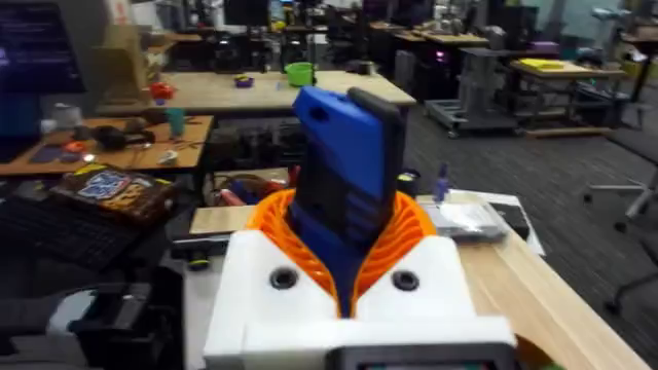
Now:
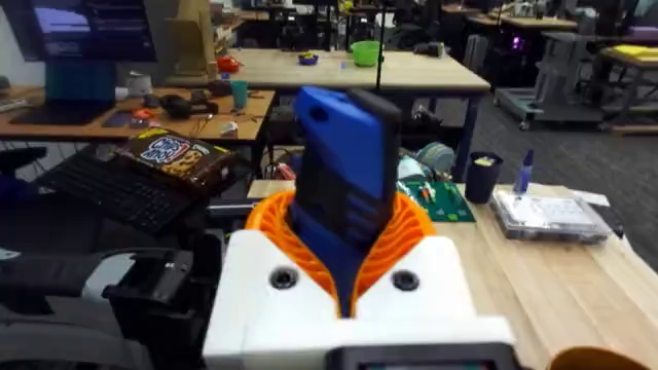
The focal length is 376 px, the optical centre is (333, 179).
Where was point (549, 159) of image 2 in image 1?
[475, 164]
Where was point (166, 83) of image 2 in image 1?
[96, 113]
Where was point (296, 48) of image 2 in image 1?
[231, 70]
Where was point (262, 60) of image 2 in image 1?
[197, 84]
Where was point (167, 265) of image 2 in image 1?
[125, 297]
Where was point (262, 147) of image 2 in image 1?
[204, 174]
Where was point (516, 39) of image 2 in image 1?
[440, 53]
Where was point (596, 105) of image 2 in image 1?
[511, 112]
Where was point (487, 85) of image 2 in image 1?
[413, 101]
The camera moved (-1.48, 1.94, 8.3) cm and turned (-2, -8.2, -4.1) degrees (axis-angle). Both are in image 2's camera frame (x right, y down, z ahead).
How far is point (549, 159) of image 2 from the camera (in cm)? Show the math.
In image 1: (475, 164)
Lens distortion: small
Corrected for the turn = (475, 164) rotated by (2, 8.2, 4.1) degrees = (542, 162)
Shift in x = 542 − 549 = -7 px, too small to triangulate
Estimated depth ≈ 296.7 cm
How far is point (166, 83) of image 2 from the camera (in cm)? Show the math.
In image 1: (96, 113)
Lens distortion: small
Corrected for the turn = (96, 113) rotated by (2, 8.2, 4.1) degrees = (169, 91)
Shift in y = 91 − 83 = 8 px, too small to triangulate
Estimated depth ≈ 199.2 cm
